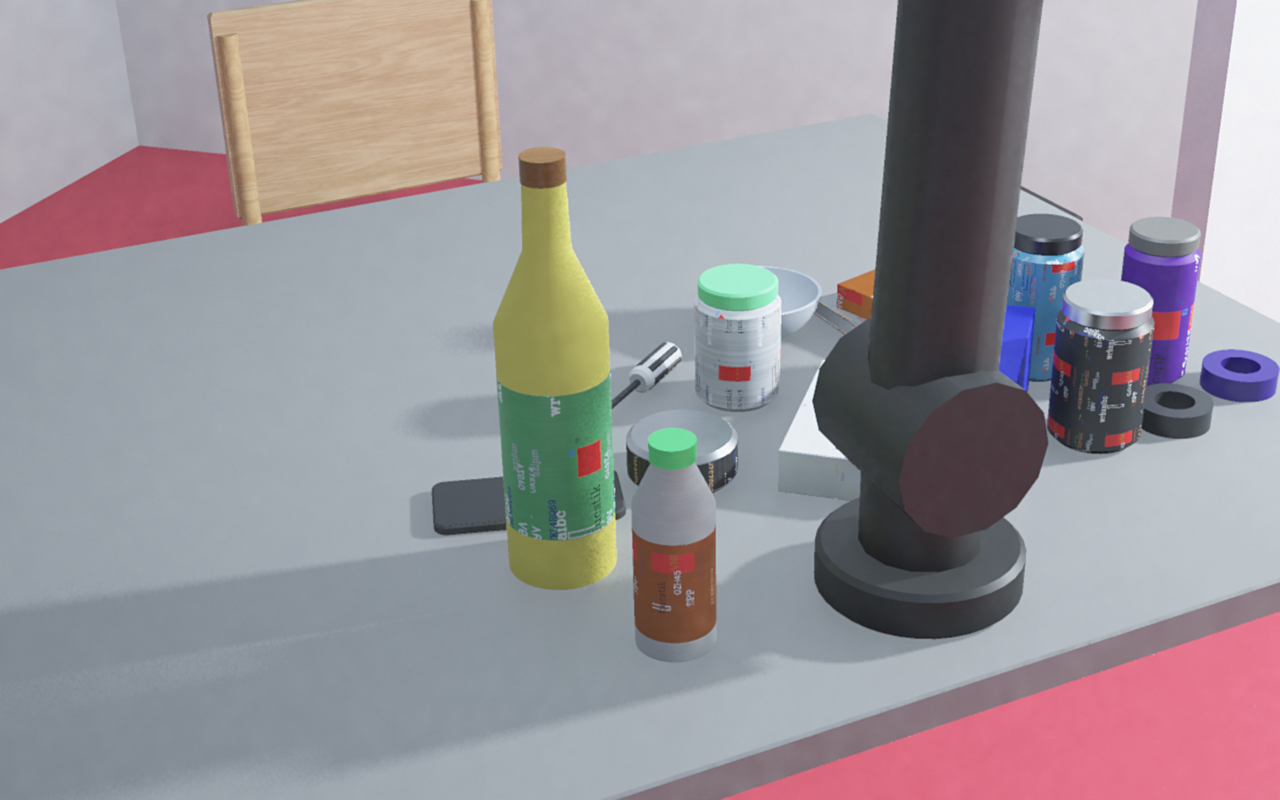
how far is it the spot at [1204, 693] to the spot at [866, 763]
A: 0.904 meters
B: 0.498 meters
Answer:
B
I'd like to know which is nearer the camera: the jar at [1170, 284] or the bottle at [554, 396].
A: the jar
B: the bottle
Answer:
B
How far does the spot at [866, 763] lie from the point of view of this shot?
A: 2.285 meters
B: 3.450 meters
Answer:
A
Determine the distance from the bottle at [554, 396] to the spot at [889, 612].
A: 0.258 meters
B: 0.465 meters
C: 0.144 meters
Answer:
A
